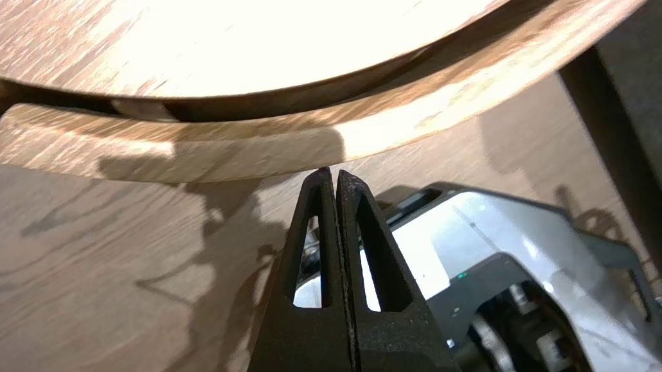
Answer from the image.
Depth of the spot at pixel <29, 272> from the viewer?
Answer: 0.631 meters
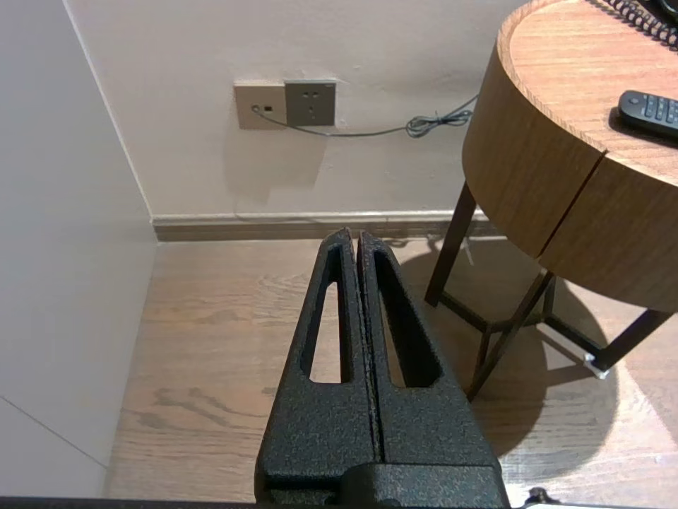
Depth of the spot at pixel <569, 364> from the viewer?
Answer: 0.894 meters
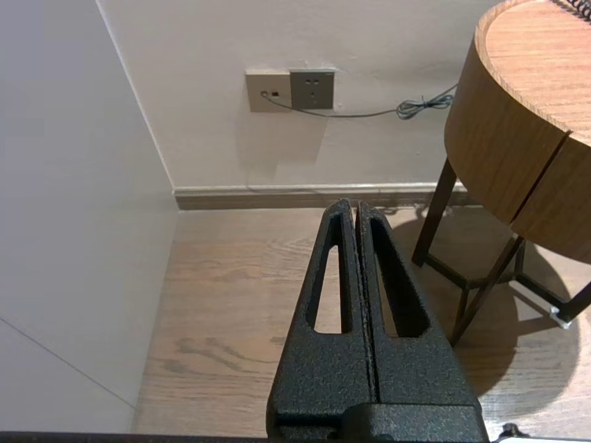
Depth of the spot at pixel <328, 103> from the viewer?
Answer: 0.814 meters
